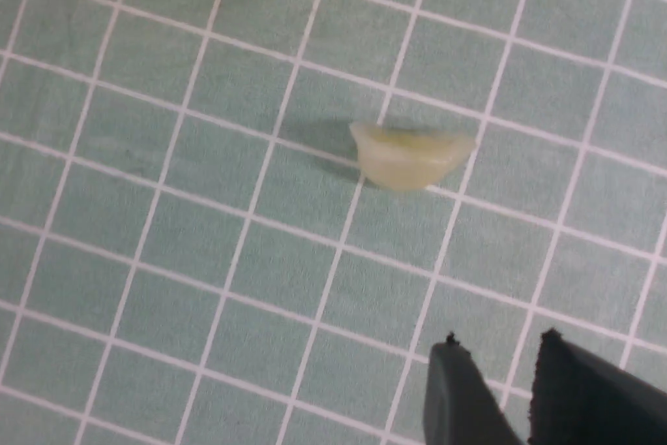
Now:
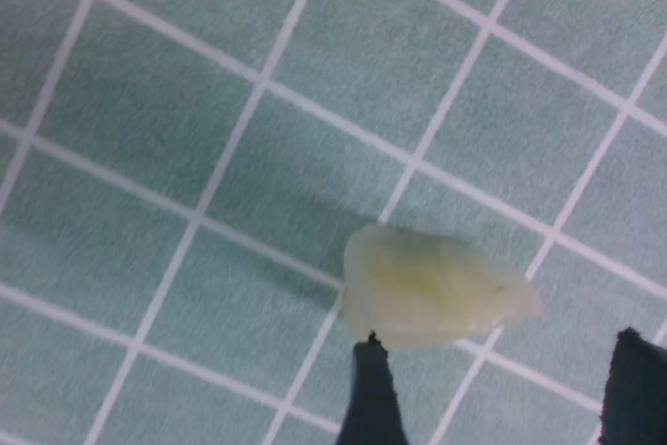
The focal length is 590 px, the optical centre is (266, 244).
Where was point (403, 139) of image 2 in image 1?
[381, 78]
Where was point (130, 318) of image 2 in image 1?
[244, 200]
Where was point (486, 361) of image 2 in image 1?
[463, 202]
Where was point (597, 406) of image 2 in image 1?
[548, 223]
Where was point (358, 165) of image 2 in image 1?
[358, 96]
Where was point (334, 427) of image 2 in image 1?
[372, 255]
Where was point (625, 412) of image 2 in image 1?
on the gripper
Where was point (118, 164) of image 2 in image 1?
[228, 116]
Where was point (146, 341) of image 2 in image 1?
[254, 213]
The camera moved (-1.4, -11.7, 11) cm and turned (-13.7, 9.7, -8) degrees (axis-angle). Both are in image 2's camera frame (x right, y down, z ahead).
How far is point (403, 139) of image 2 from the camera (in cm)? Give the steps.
In image 1: (381, 78)
Lens distortion: small
Corrected for the turn = (381, 78) rotated by (13.7, -9.7, 8) degrees = (320, -70)
Shift in y = -70 - 139 = -209 px
Pixels from centre = -70 - 244 = -314 px
Depth = (focal length * move down - pixels from centre * move ahead) / shift = (590 * (-11.7) - (-314) * 11) / (-209) = (-6903 - (-3454)) / (-209) = -3449 / (-209) = 16.5 cm
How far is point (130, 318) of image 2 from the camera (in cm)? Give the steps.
In image 1: (244, 200)
Lens distortion: small
Corrected for the turn = (244, 200) rotated by (13.7, -9.7, 8) degrees = (156, 40)
Shift in y = 40 - 318 = -278 px
Pixels from centre = 40 - 244 = -204 px
Depth = (focal length * move down - pixels from centre * move ahead) / shift = (590 * (-11.7) - (-204) * 11) / (-278) = (-6903 - (-2244)) / (-278) = -4659 / (-278) = 16.8 cm
